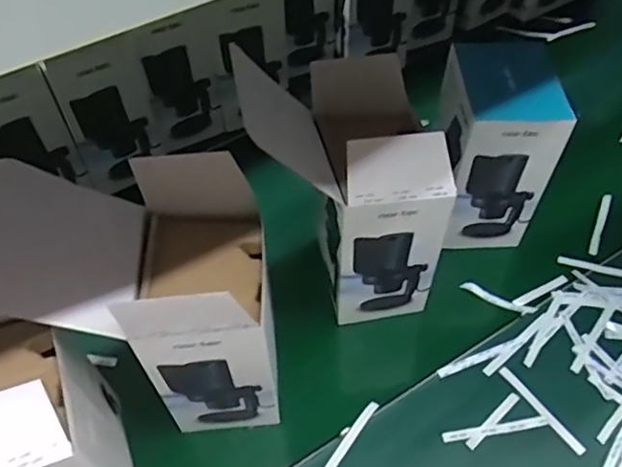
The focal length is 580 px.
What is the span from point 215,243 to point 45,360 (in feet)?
0.597

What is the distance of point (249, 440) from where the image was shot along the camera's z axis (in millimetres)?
756

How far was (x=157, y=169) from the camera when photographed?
0.549 metres

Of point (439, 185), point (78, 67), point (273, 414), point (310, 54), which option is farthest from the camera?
point (310, 54)

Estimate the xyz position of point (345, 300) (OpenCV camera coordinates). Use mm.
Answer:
(42, 82, 713)

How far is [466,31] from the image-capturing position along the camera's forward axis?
1121 millimetres

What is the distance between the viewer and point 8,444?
440 mm

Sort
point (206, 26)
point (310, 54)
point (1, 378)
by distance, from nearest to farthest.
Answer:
point (1, 378) < point (206, 26) < point (310, 54)

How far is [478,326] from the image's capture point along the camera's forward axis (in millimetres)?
898

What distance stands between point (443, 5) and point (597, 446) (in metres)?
0.762

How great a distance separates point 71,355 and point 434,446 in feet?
1.289

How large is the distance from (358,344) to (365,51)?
19.50 inches

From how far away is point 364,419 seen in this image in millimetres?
663

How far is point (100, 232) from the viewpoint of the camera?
0.600 metres

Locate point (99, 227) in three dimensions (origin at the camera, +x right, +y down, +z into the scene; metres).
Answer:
(-0.216, -0.006, 0.596)

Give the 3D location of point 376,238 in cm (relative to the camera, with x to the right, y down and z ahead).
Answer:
(7.0, 0.6, 62.1)

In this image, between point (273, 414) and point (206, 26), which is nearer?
point (273, 414)

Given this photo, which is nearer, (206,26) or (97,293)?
(97,293)

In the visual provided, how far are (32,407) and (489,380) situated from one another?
0.487 metres

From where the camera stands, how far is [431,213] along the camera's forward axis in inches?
23.55

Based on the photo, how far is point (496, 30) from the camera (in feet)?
3.593

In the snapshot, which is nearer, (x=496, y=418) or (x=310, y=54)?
(x=496, y=418)

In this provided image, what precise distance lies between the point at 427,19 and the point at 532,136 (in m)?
0.485
